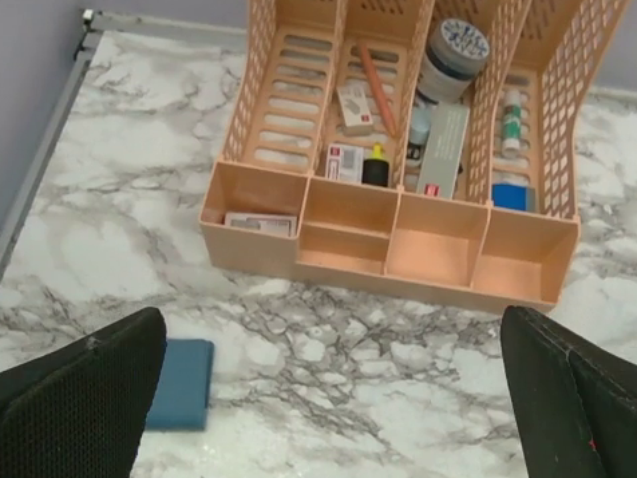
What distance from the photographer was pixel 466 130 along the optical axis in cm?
61.4

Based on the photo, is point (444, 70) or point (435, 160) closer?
point (435, 160)

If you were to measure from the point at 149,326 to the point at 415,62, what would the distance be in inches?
18.70

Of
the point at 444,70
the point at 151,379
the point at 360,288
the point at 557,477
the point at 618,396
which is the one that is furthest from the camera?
the point at 444,70

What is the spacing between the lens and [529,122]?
2.111ft

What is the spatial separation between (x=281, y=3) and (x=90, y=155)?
271mm

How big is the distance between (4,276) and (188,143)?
21.5 centimetres

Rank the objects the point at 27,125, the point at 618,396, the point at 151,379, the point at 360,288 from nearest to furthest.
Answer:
the point at 618,396
the point at 151,379
the point at 360,288
the point at 27,125

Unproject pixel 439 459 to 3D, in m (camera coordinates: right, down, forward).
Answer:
(0.105, 0.190, 0.490)

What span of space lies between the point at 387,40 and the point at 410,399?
1.365 ft

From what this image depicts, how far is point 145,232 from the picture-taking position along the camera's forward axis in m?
0.58

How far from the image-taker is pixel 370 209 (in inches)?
20.54

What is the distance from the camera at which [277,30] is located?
0.69 meters

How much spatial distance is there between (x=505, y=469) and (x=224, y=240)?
31.4 centimetres

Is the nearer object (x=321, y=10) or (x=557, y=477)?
(x=557, y=477)

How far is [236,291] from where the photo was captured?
0.55 metres

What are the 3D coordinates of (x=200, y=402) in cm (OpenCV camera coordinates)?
(-9.7, 13.5, 48.6)

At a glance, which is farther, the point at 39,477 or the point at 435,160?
the point at 435,160

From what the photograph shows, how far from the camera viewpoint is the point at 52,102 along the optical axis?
68.8cm

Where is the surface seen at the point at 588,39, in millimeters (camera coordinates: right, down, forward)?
(260, -192, 540)

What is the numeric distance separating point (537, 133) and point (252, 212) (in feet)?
1.08

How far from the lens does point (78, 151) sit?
2.020ft

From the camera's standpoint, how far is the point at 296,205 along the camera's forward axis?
0.54 metres
